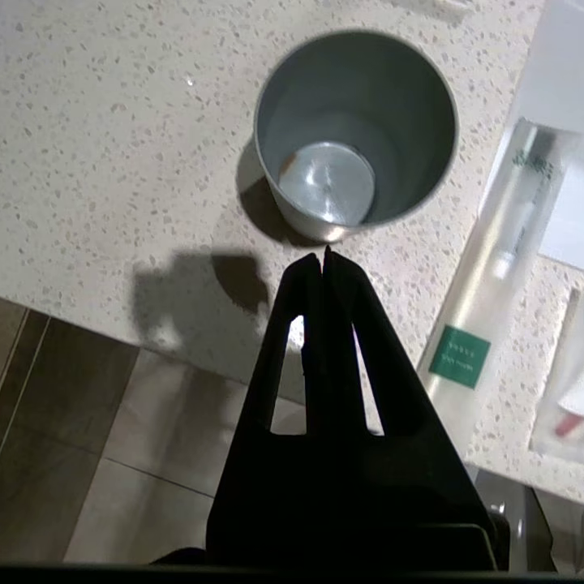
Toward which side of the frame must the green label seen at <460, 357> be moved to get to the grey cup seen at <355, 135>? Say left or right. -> left
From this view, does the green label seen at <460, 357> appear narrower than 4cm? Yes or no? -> yes
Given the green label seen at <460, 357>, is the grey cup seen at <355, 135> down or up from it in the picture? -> up
